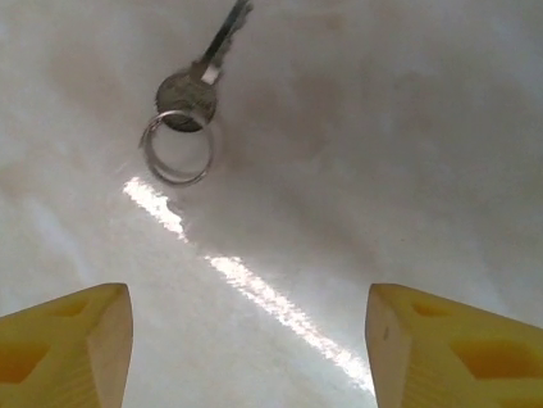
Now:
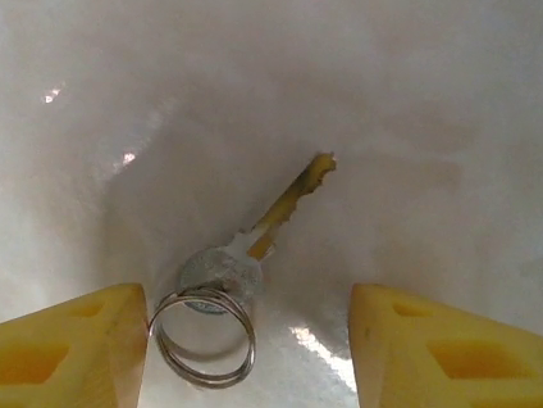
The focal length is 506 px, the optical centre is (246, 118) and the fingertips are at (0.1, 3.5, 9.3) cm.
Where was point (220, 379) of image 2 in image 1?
[186, 179]
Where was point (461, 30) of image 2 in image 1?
out of view
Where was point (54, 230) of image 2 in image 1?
[73, 99]
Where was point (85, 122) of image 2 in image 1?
[90, 17]
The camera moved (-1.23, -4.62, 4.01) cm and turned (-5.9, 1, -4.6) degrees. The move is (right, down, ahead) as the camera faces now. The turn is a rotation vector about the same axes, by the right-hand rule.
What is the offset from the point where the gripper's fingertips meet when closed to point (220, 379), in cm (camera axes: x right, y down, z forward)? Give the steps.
In image 1: (186, 179)
Lens distortion: small
With the camera's turn undone = (186, 179) rotated by (5.9, -1, 4.6) degrees = (175, 121)
Parallax in y = 121 - 379 = -258 px
Pixels from centre = 121 - 118 = 3 px
Depth = (focal length * move down - pixels from centre * move ahead) / parallax = (506 * (-4.62) - 3 * 4.01) / (-258) = (-2337.72 - 12.03) / (-258) = -2349.75 / (-258) = 9.1 cm
Right of the camera = (x - centre x) * depth / focal length = (220 - 246) * 9.1 / 506 = -0.5 cm
Down from the camera = (y - centre y) * depth / focal length = (379 - 118) * 9.1 / 506 = 4.7 cm
Offset = (right, down, depth) - fingertips = (-0.5, 4.7, 9.1) - (0.1, 3.5, 9.3) = (-0.6, 1.2, -0.2) cm
Between the fingers? yes
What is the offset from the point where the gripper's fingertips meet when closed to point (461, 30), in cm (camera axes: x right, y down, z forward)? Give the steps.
In image 1: out of view, so can't triangulate
Depth: about 8.3 cm
Right of the camera = (x - centre x) * depth / focal length = (461 - 246) * 8.3 / 506 = 3.5 cm
Down from the camera = (y - centre y) * depth / focal length = (30 - 118) * 8.3 / 506 = -1.4 cm
Offset = (right, down, depth) - fingertips = (3.5, -1.4, 8.3) - (0.1, 3.5, 9.3) = (3.4, -4.9, -1.0) cm
Between the fingers? no
